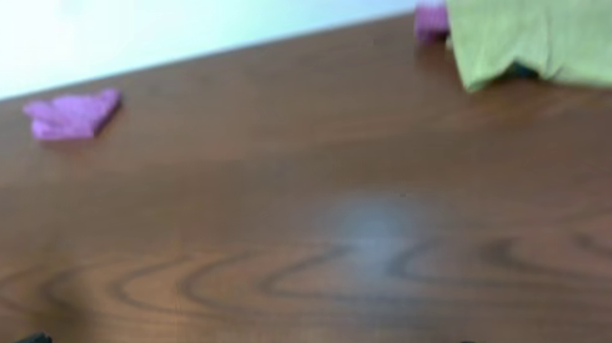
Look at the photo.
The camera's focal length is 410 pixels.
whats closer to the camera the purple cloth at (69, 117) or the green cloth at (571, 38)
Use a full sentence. Between the purple cloth at (69, 117) and the green cloth at (571, 38), the one more in the foreground is the green cloth.
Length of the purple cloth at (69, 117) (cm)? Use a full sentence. The overall length of the purple cloth at (69, 117) works out to 16.3 centimeters.
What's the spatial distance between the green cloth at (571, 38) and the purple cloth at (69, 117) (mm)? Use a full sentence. As the crow flies, the green cloth at (571, 38) to the purple cloth at (69, 117) is 801 millimeters.
